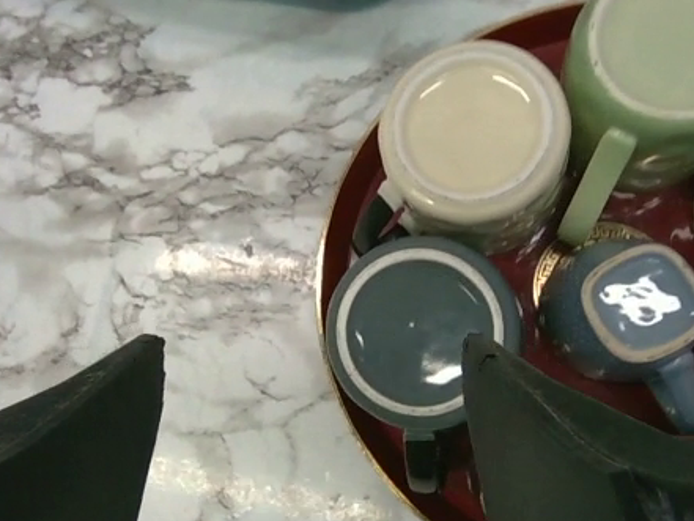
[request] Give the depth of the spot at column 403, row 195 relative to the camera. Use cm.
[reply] 27.8 centimeters.
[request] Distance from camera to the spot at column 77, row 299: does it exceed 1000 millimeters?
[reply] No.
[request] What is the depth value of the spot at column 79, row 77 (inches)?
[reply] 17.1 inches.
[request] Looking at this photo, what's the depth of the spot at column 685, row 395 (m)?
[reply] 0.254 meters.
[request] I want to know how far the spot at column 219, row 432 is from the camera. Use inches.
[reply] 14.7 inches.
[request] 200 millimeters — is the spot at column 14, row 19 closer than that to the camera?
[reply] No.
